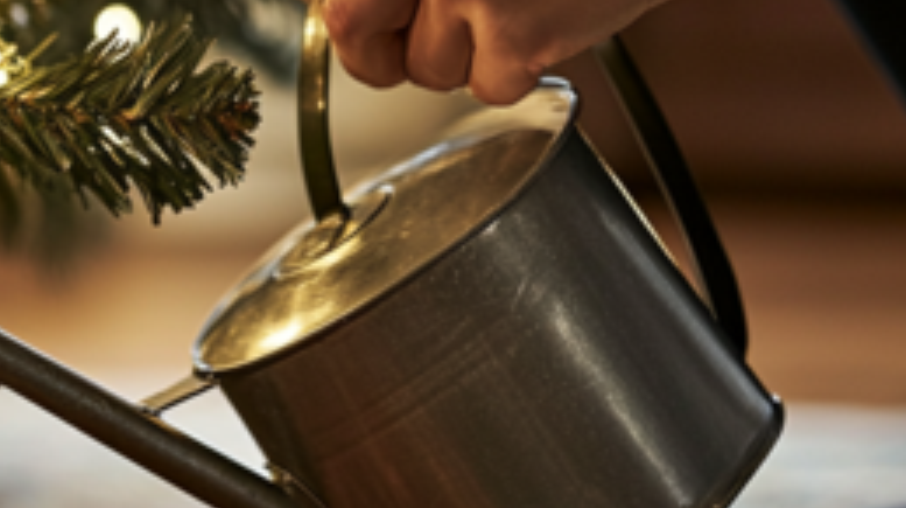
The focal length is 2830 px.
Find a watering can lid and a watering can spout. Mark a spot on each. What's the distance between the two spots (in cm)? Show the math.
Watering can lid: pixel (386, 229), depth: about 97.3 cm
Watering can spout: pixel (68, 397), depth: about 92.0 cm
Difference across the image: about 12.0 cm
Depth difference = 97.3 - 92.0 = 5.3 cm
Total distance = sqrt(difference across the image^2 + depth difference^2) = sqrt(12.0^2 + 5.3^2) = 13.1 cm
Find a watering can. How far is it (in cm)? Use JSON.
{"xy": [439, 376], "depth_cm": 93.8}
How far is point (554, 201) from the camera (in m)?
0.959
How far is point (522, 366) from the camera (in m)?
0.945
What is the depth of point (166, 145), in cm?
95.6
